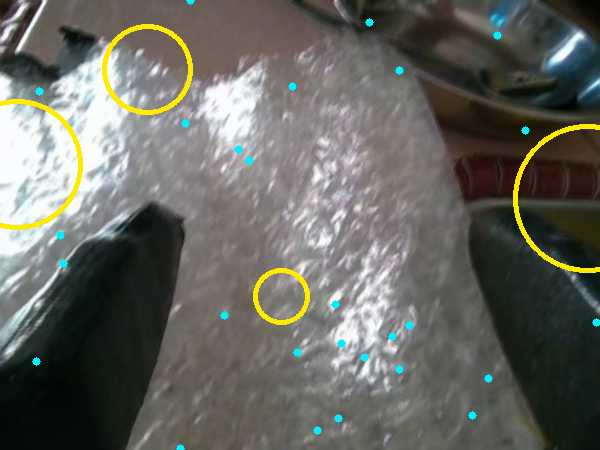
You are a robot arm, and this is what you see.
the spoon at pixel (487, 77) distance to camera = 23 cm.
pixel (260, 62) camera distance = 16 cm.
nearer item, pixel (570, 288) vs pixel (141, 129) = Pixel (570, 288).
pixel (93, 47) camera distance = 19 cm.
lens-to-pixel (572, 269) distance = 7 cm.
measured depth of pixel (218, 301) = 10 cm.
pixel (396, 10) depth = 27 cm.
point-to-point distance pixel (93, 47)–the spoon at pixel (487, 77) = 19 cm.
